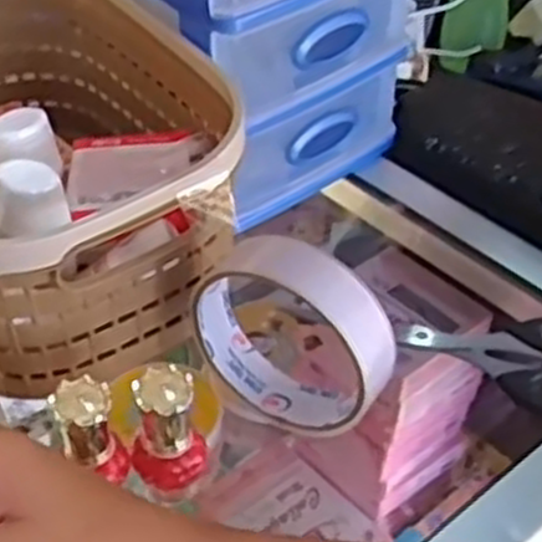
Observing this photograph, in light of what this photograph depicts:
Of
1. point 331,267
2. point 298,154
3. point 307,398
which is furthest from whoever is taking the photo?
point 298,154

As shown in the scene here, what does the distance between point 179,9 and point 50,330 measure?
6.46 inches

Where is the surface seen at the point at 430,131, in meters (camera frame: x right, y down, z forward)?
(0.089, -0.078, 0.554)

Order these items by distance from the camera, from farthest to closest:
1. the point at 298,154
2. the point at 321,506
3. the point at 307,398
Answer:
1. the point at 321,506
2. the point at 298,154
3. the point at 307,398

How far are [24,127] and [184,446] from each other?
0.156 meters

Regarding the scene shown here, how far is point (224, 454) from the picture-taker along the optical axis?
0.605 metres

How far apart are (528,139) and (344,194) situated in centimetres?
10.3

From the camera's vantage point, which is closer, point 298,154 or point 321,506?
point 298,154

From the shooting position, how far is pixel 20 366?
1.318 ft

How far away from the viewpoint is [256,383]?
428 mm

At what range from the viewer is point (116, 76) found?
0.509 metres

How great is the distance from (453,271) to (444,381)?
0.209 ft

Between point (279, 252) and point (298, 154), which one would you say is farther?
point (298, 154)

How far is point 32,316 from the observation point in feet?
1.250

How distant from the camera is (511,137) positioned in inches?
20.90

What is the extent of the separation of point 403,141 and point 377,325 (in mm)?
209

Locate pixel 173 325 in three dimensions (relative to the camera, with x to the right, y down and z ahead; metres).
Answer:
(-0.044, 0.024, 0.434)

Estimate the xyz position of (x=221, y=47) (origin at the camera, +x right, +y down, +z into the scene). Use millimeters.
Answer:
(-22, -100, 438)

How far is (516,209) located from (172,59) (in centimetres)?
19.6

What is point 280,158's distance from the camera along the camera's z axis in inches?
20.09

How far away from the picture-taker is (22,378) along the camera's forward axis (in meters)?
0.406

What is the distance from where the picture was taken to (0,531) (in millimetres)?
300

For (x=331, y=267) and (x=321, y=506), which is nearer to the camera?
(x=331, y=267)
